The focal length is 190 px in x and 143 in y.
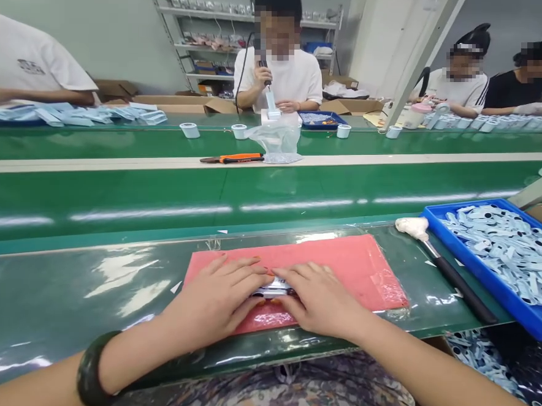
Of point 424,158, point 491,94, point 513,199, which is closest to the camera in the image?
point 513,199

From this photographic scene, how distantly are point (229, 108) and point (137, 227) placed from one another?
108.0 cm

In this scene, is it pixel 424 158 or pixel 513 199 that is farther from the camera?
pixel 424 158

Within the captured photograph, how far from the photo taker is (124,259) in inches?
16.43

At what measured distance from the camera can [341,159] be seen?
66.6cm

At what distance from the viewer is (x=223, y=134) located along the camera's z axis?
34.34 inches

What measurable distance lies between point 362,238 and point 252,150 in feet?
2.361

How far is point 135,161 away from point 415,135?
127.9cm

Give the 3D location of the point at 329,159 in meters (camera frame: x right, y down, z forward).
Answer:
(0.216, -0.211, 0.685)

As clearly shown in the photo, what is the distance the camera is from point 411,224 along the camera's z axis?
1.201 feet

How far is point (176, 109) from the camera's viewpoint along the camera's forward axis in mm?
1233

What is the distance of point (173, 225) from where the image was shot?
48.1cm

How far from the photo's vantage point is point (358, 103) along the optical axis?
4.887ft

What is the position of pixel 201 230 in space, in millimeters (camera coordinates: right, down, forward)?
(-142, 78, 458)

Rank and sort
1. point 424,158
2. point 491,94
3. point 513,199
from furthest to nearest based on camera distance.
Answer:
point 491,94
point 424,158
point 513,199

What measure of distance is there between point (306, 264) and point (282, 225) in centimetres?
15.5

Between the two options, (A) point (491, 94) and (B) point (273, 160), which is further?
(A) point (491, 94)

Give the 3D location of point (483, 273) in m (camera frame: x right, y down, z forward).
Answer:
(0.375, 0.167, 0.273)

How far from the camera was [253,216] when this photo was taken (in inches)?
18.75

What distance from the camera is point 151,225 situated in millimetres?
486

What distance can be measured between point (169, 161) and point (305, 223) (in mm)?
530

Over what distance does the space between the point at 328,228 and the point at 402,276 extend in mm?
183
